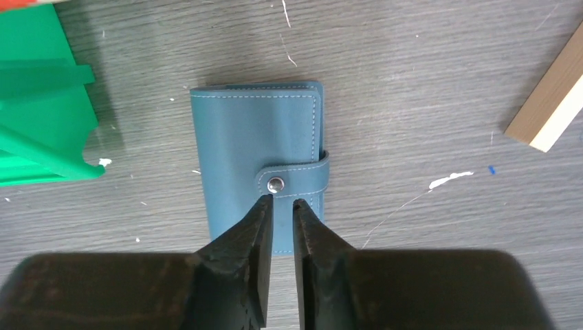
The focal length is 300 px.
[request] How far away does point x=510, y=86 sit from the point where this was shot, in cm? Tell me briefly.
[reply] Estimated at 17.5 cm.
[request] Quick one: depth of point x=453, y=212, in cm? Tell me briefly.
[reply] Approximately 20.7 cm.
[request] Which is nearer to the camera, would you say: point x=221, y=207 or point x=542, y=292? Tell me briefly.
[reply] Point x=221, y=207 is closer.
